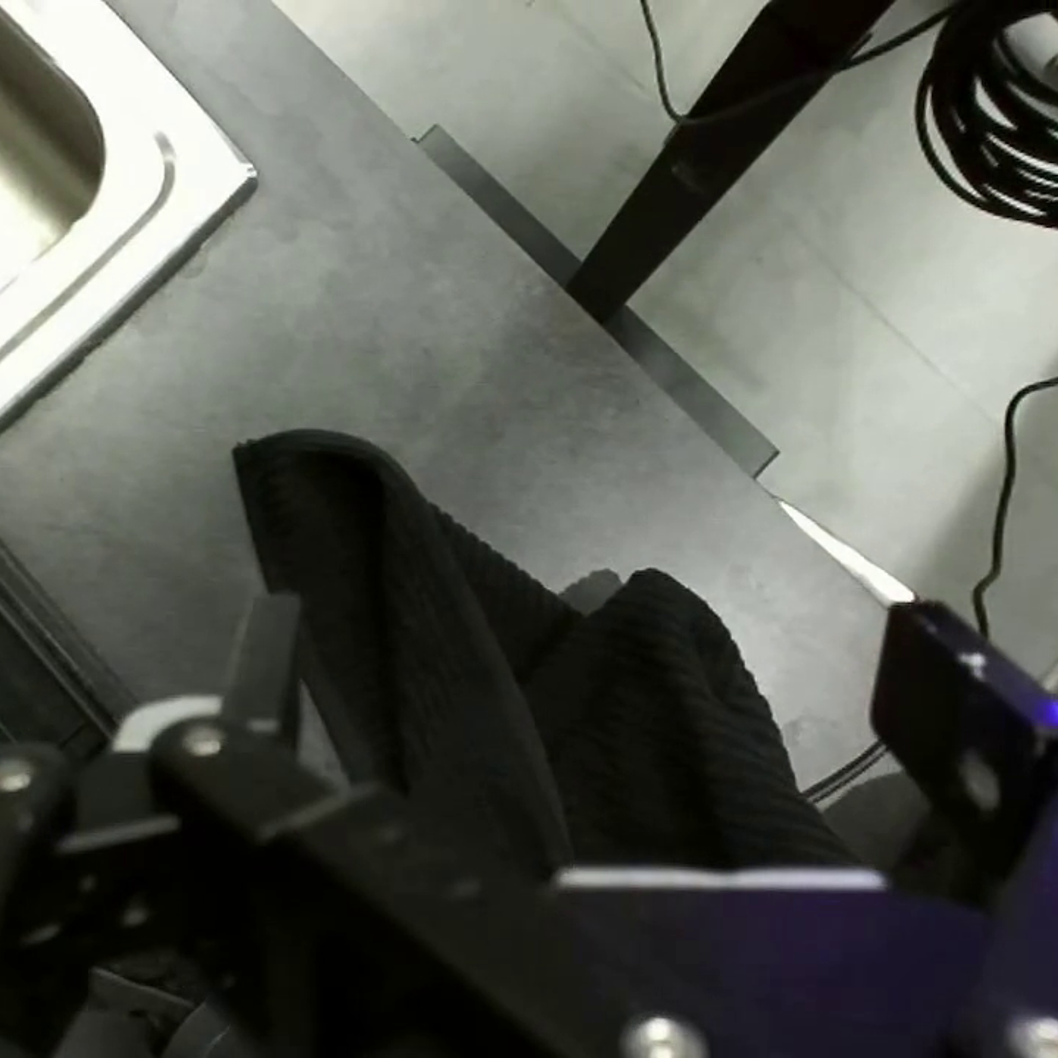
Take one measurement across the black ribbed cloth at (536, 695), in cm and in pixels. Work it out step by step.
True size ≈ 23.6 cm
Edge pixels: (264, 576), (823, 822)
Size in the image = sqrt((823 - 264)^2 + (822 - 576)^2) = 611 px
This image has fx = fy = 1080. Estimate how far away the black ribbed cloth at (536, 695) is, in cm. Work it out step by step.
Distance from the camera = focal length * true size / size in the image = 1080 * 23.6 / 611 = 41.7 cm
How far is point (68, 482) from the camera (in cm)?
46.4
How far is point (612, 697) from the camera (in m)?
0.417
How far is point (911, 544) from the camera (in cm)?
145.9
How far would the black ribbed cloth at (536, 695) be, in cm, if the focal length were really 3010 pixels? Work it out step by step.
Distance from the camera = focal length * true size / size in the image = 3010 * 23.6 / 611 = 116.3 cm
